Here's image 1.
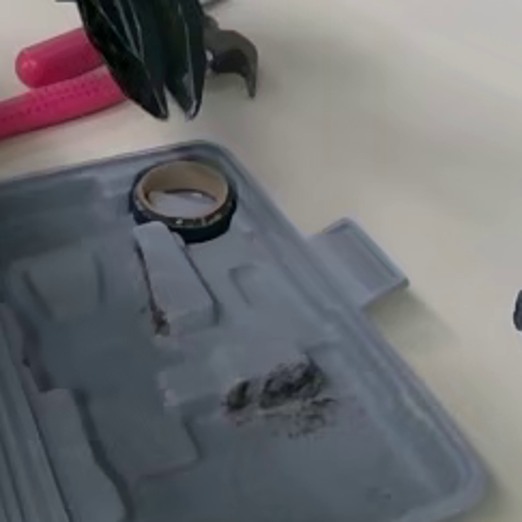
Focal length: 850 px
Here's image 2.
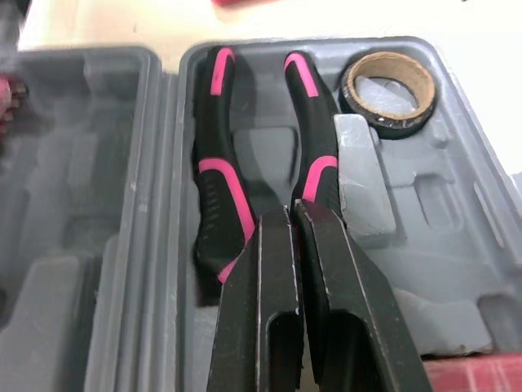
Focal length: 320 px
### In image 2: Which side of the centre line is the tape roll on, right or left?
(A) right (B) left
(A)

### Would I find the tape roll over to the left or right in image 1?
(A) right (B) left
(B)

